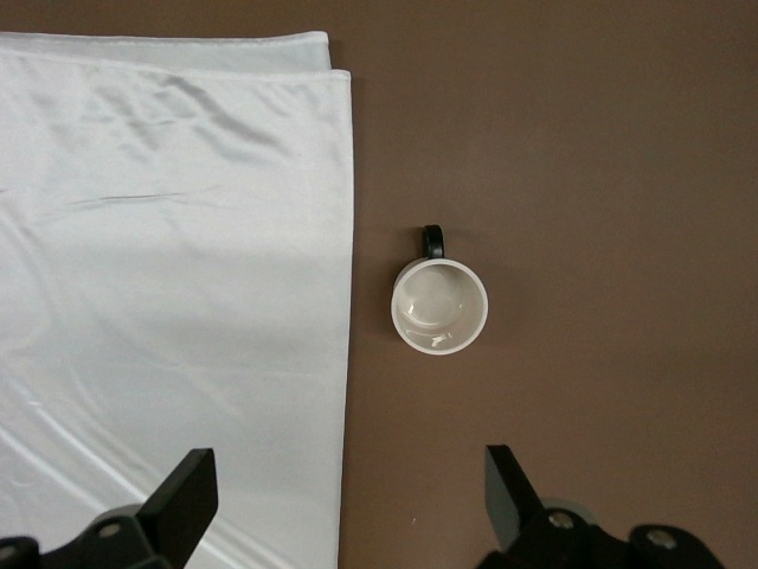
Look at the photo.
From the end effector fingertips to the black loop handle located at (432, 242) it is 34.0cm.
The gripper, to aim squarely at the cloth located at (178, 171), must move in the image up.
From the viewpoint of this photo, the cup located at (441, 305) is 53.1cm away.
Lining my fingers up with the cup located at (441, 305) takes a sideways move of 8.3cm right.
The camera is separated from the cloth located at (178, 171) by 50.9cm.
The left/right displacement of the cloth located at (178, 171) relative to the tool tip is 21.3cm left.
